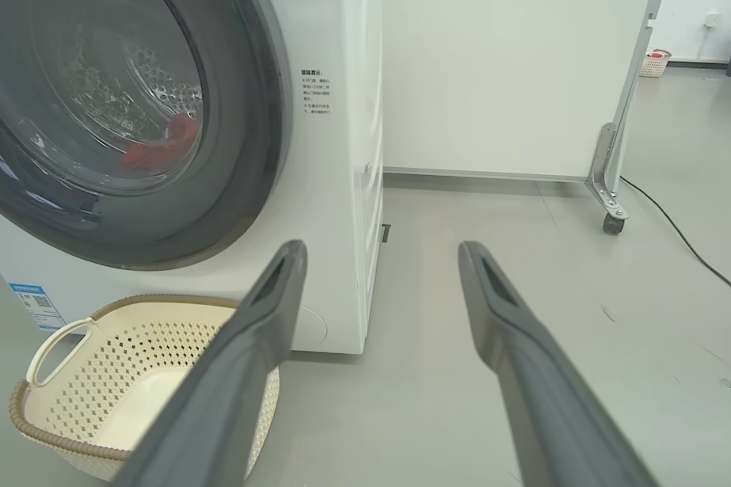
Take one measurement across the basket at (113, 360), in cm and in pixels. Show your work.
True size ≈ 23.0 cm
Edge pixels: (51, 447), (162, 295)
Apparent size = √((162 − 51)² + (447 − 295)²) = 188 px
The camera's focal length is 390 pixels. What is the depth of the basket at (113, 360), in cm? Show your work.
Distance from the camera = focal length × true size ÷ apparent size = 390 × 23.0 ÷ 188 = 47.7 cm
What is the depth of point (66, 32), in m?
0.440
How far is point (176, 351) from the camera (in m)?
0.614
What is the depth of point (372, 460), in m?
0.516
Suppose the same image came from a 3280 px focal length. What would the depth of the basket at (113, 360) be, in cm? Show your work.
Distance from the camera = focal length × true size ÷ apparent size = 3280 × 23.0 ÷ 188 = 401.3 cm
